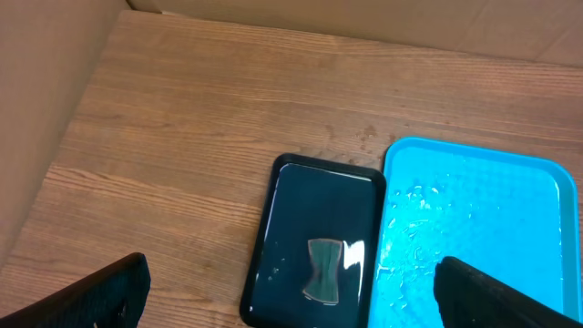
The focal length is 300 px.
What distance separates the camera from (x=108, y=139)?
568 millimetres

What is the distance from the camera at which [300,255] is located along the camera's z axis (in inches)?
18.88

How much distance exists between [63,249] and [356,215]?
1.679 feet

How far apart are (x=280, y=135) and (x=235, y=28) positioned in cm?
26.6

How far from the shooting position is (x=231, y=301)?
471 mm

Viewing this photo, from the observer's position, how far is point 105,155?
0.559m

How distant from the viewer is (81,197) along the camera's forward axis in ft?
1.763

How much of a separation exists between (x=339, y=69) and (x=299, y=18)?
0.436 feet

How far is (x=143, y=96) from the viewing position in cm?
59.2

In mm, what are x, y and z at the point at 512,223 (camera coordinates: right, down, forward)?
(356, 96, 475)

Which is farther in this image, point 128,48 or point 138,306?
point 128,48

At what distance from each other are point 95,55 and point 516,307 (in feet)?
2.549

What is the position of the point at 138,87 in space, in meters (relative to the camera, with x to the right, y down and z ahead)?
(-0.313, -0.158, 0.598)

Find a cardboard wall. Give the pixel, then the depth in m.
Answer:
[46,109], 0.543 m

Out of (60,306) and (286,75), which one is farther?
(286,75)

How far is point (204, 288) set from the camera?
1.571 feet

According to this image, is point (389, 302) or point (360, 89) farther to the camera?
point (360, 89)

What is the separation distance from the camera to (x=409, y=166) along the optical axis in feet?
1.683
